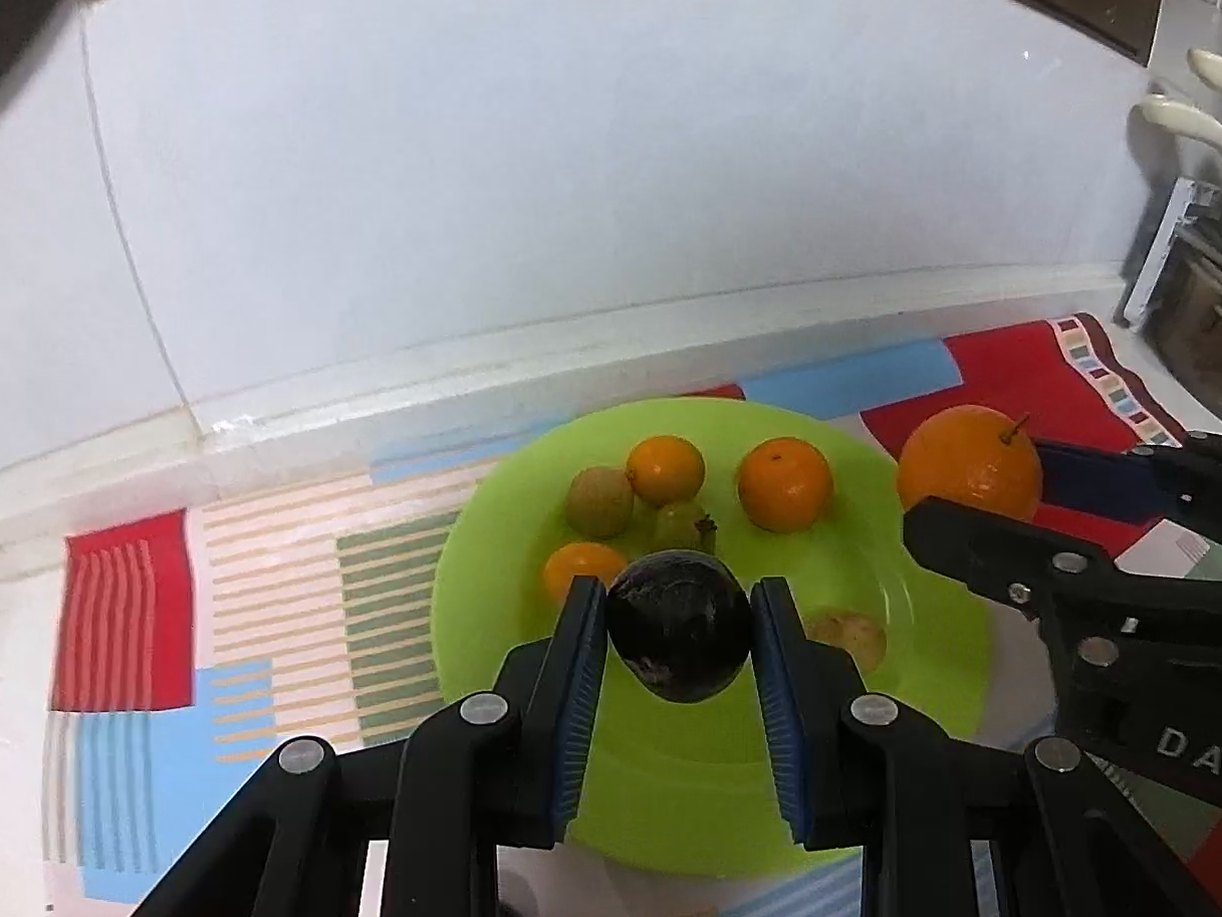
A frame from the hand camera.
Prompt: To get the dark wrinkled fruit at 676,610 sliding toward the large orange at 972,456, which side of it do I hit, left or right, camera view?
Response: left

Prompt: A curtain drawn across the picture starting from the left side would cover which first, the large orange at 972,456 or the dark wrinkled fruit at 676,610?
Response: the dark wrinkled fruit

